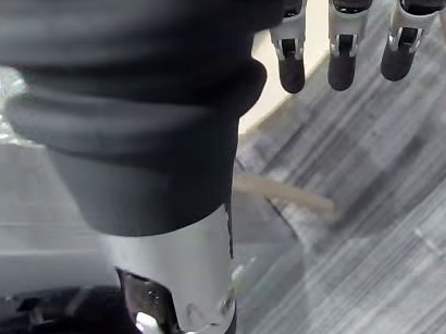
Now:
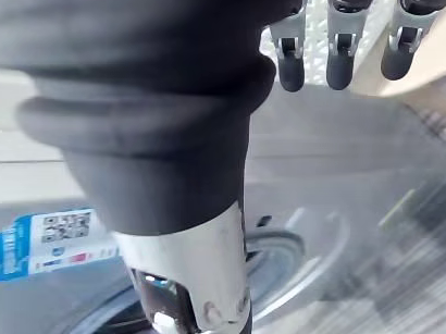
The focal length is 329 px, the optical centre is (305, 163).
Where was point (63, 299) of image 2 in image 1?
out of view
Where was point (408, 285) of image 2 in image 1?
out of view
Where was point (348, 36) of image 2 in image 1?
on the gripper
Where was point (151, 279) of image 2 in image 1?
on the gripper
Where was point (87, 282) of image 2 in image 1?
out of view
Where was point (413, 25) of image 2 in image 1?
on the gripper
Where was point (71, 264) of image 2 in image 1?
out of view
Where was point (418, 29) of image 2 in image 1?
on the gripper
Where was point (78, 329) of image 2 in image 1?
out of view
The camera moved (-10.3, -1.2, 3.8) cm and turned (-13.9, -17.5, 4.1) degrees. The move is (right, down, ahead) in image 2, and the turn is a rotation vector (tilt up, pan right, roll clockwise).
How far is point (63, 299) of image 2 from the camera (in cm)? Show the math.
Match in image 1: out of view, so can't triangulate
Depth by eye ≈ 25.6 cm
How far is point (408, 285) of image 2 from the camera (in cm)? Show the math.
Match in image 1: out of view, so can't triangulate
Depth by eye ≈ 73.6 cm
